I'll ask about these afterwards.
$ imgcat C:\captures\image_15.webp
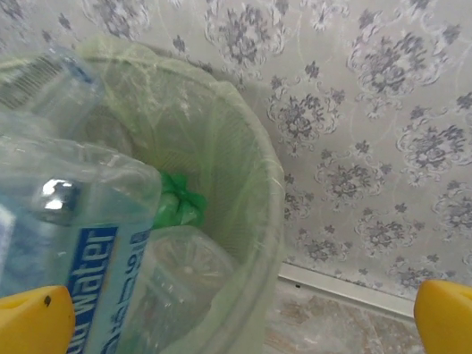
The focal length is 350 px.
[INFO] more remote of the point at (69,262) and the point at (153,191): point at (153,191)
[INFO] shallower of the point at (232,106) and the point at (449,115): point at (232,106)
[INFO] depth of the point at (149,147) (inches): 11.7
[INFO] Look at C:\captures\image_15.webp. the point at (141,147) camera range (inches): 11.7
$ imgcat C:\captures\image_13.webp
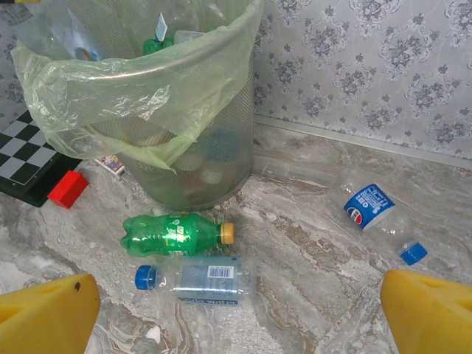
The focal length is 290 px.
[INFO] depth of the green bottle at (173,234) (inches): 15.5
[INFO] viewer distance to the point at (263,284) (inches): 15.8
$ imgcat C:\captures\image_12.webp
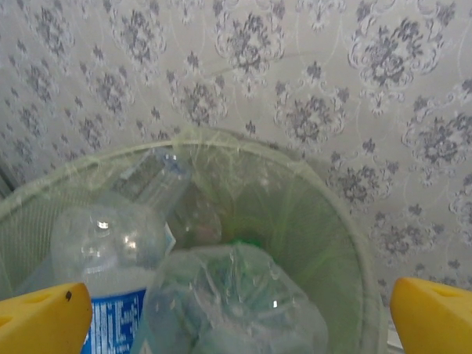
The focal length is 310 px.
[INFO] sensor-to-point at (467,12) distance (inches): 7.9
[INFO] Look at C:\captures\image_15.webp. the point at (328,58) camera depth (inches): 10.5
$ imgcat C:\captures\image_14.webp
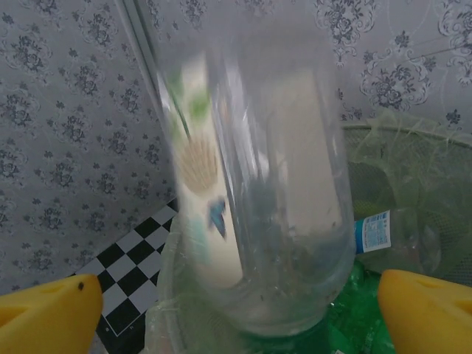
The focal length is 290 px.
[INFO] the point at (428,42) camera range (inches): 9.8
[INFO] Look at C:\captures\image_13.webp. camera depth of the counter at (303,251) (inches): 16.7
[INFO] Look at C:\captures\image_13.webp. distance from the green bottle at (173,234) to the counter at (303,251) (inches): 7.4
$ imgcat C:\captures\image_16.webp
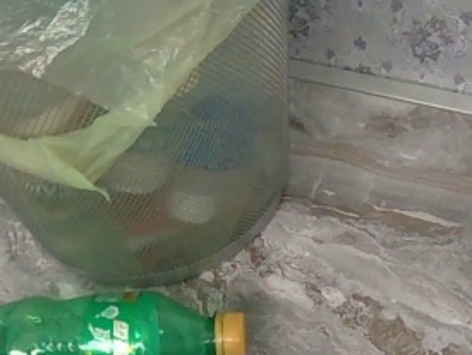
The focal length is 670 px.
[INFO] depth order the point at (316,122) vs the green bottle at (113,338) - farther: point at (316,122)
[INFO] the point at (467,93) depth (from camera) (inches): 22.6
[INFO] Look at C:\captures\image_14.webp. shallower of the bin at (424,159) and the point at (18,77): bin at (424,159)
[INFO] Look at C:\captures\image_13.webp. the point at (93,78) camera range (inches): 9.0
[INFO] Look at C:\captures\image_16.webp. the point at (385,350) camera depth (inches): 16.9
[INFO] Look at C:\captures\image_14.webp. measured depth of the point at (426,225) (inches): 10.7
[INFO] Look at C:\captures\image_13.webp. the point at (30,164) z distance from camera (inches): 20.5
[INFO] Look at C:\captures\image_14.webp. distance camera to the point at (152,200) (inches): 27.1
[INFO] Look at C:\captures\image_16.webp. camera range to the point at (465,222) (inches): 18.9
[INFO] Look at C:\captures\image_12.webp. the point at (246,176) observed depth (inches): 10.6
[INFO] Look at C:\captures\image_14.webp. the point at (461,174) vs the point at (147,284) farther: point at (147,284)
